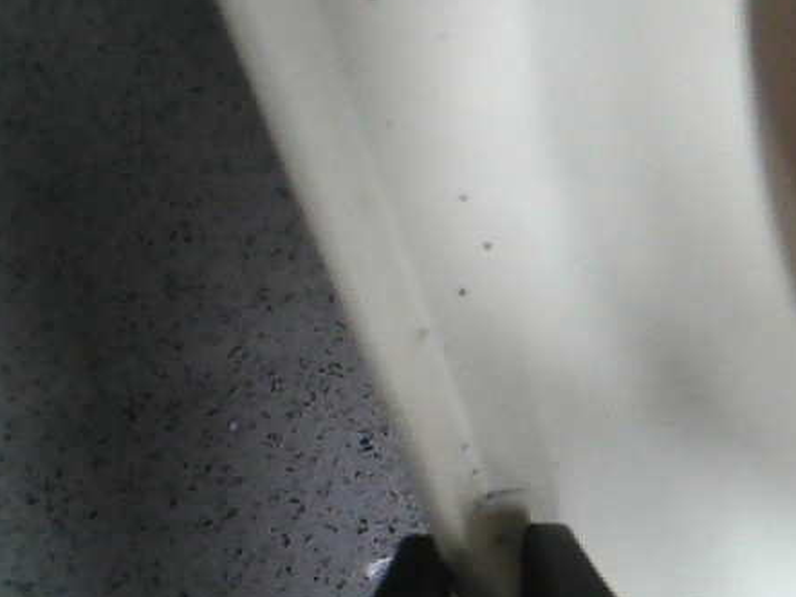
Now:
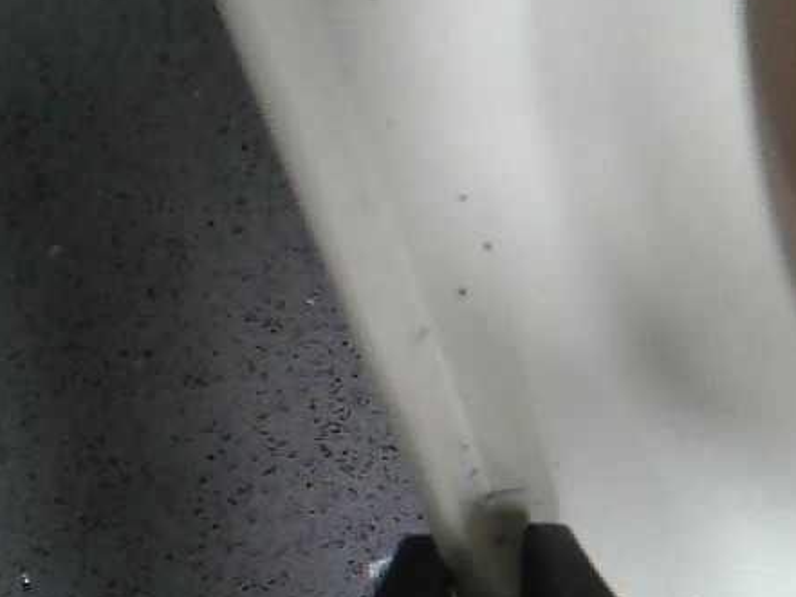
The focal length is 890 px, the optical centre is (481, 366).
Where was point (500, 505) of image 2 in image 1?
moved
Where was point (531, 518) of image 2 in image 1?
moved
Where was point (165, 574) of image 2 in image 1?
[89, 194]
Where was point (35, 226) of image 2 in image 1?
out of view
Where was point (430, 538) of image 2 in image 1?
on the gripper
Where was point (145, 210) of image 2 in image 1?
out of view
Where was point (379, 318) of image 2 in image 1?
moved
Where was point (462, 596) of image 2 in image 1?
on the gripper
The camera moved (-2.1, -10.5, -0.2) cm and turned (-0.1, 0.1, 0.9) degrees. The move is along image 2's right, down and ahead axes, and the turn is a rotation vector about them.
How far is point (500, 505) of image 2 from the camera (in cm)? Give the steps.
Match in image 1: it moved, so can't triangulate
Depth: about 13.3 cm
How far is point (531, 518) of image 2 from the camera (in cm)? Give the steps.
Match in image 1: it moved, so can't triangulate
Depth: about 13.7 cm
